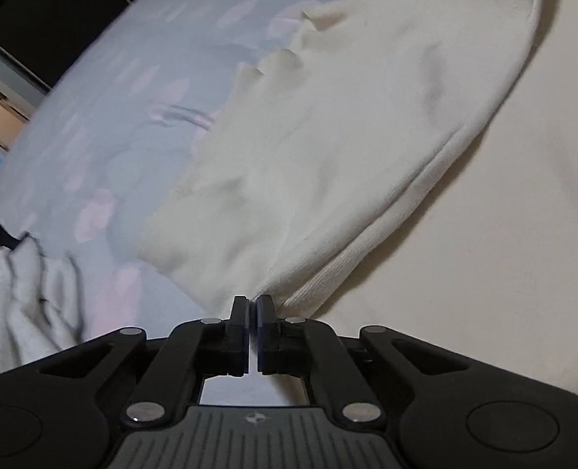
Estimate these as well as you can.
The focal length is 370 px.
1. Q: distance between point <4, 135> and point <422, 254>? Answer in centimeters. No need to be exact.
364
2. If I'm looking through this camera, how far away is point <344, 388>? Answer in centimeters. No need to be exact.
7
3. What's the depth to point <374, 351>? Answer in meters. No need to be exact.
0.09
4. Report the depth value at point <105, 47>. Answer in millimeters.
907
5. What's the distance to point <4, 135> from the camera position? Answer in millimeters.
2510
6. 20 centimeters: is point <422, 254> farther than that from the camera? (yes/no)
No.
